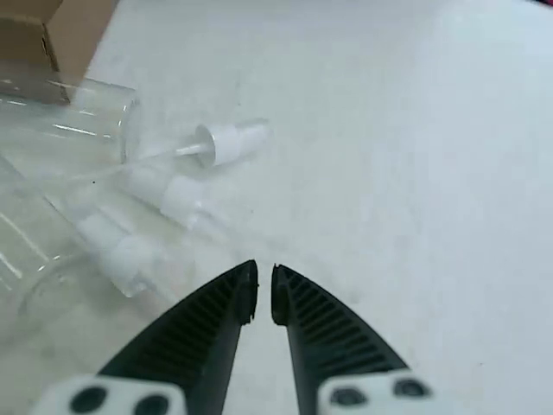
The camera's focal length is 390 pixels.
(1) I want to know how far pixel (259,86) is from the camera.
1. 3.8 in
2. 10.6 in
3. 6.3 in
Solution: 2
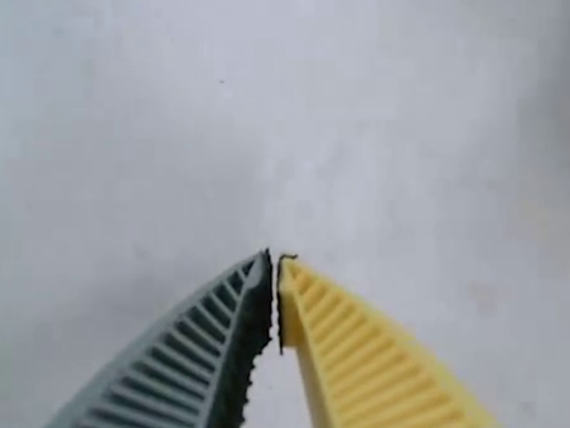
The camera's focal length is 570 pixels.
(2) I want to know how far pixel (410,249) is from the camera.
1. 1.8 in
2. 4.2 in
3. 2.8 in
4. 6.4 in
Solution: 4
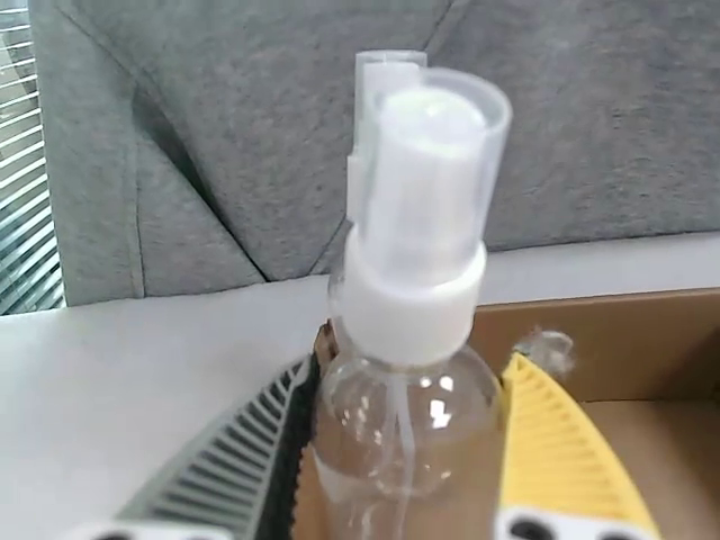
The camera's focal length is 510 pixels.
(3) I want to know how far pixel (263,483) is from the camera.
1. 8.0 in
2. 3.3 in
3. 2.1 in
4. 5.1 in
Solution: 2
